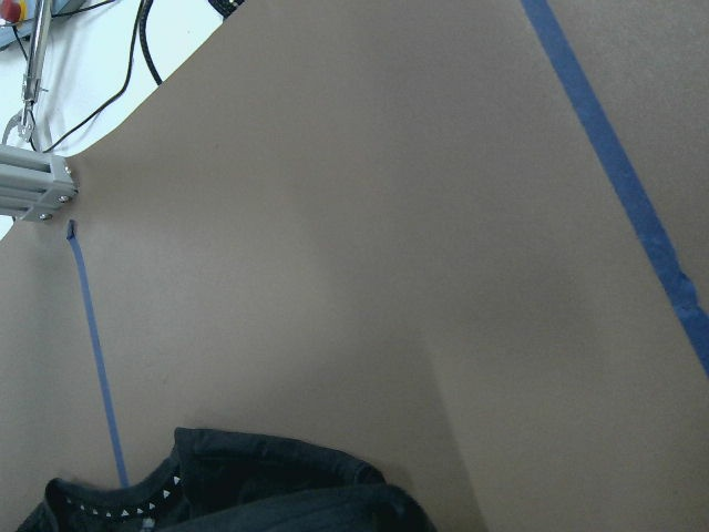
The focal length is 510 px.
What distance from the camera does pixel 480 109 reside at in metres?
0.255

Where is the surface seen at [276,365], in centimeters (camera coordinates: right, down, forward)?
(-4.9, 6.3, 31.9)

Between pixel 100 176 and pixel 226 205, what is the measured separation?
15.5 cm

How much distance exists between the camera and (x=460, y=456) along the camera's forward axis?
0.822 feet

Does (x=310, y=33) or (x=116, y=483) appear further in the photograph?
(x=116, y=483)

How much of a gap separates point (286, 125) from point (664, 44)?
206 millimetres

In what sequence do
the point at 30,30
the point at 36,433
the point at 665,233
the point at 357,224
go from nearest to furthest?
the point at 665,233, the point at 357,224, the point at 36,433, the point at 30,30

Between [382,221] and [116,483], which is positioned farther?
[116,483]

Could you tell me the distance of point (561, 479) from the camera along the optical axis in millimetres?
225

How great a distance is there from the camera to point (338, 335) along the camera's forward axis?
29.4 centimetres

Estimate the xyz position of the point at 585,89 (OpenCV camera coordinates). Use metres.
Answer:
(0.102, -0.078, 0.228)

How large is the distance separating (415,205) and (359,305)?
0.064 metres

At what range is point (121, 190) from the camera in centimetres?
41.8

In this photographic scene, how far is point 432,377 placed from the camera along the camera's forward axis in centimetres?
26.0

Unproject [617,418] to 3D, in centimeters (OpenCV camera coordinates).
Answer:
(11.0, 6.5, 21.4)

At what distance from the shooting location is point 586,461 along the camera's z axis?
22.0cm

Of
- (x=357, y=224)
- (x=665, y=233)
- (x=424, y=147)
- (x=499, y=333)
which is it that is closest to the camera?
(x=665, y=233)

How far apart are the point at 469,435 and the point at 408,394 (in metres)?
0.037

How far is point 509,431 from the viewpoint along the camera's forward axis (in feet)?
0.781

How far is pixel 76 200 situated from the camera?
44.7 cm

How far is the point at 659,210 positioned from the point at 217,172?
10.59 inches

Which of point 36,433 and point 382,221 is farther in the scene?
point 36,433

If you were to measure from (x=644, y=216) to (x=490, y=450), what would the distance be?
125mm
